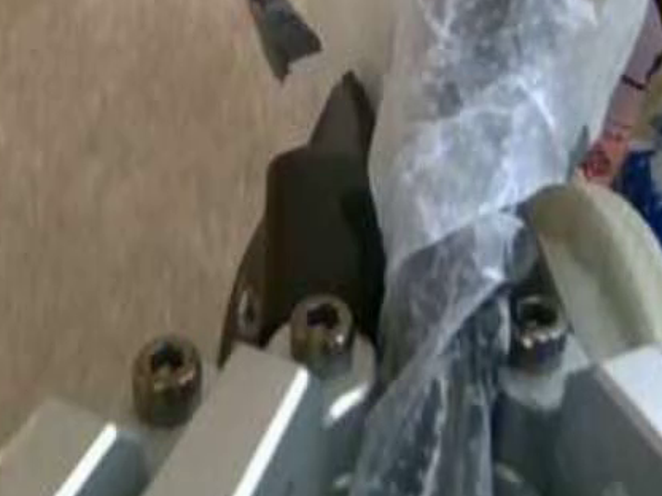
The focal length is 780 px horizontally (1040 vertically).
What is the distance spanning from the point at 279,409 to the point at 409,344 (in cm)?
2.1

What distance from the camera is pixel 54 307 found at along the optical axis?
0.430 m

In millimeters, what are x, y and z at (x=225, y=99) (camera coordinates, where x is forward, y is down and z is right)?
(507, -74, -70)

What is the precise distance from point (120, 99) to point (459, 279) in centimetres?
41.2

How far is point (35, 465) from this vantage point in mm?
81

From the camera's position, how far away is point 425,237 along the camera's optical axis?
0.100 metres

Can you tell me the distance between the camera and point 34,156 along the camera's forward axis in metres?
0.447

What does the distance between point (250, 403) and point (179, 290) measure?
1.255 feet

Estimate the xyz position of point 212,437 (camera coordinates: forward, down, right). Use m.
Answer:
(0.084, 0.015, -0.013)

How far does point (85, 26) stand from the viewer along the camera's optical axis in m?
0.480

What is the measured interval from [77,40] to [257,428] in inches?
17.10

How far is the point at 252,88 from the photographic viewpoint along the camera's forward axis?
517mm

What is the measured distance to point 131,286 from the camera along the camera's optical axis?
0.450 meters

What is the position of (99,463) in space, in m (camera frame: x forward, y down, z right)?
(0.083, 0.017, -0.025)

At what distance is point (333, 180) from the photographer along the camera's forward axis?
0.117 metres

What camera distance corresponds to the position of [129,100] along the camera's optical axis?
480 mm
